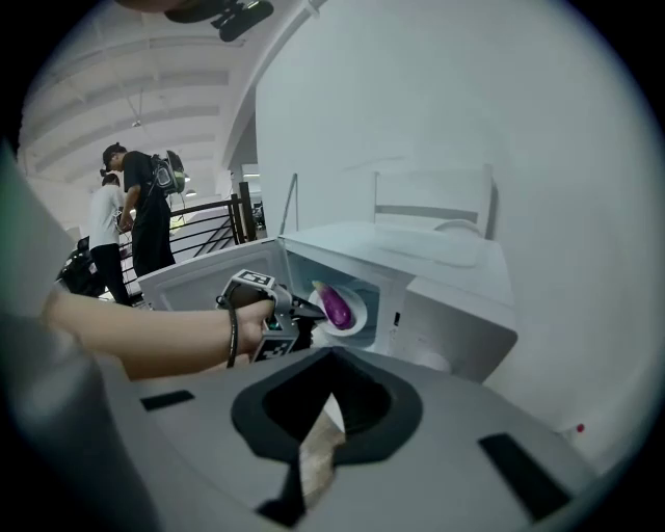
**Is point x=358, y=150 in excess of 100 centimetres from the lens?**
no

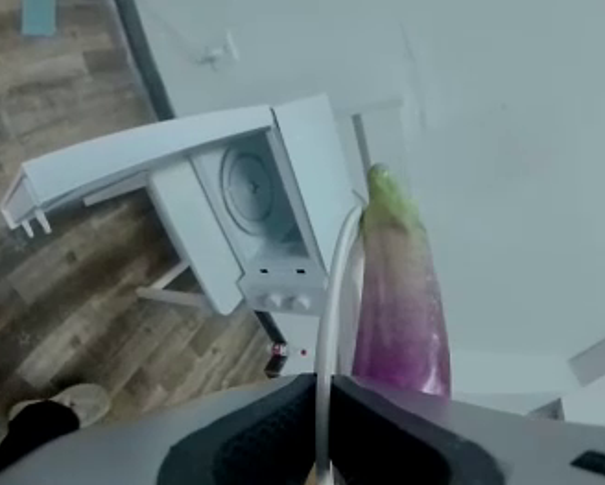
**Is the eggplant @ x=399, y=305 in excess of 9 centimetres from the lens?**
yes

